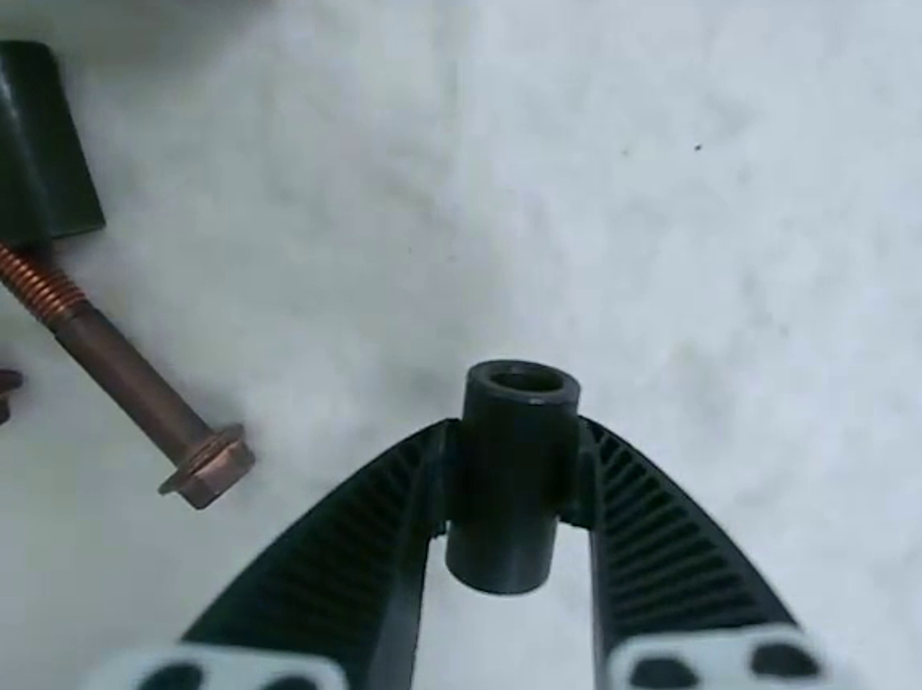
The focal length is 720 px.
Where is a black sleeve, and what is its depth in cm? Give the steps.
Pixel: (514, 503)
Edge pixels: (500, 593), (530, 363)
Size in pixels = sqrt((530 - 500)^2 + (593 - 363)^2) = 232 px
Physical size ≈ 3.9 cm
Distance from the camera = focal length * physical size / size in pixels = 720 * 3.9 / 232 = 12.1 cm
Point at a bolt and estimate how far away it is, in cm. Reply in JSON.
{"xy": [121, 379], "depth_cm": 13.9}
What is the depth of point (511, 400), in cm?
11.3
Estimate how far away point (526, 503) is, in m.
0.118
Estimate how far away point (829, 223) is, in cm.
13.9
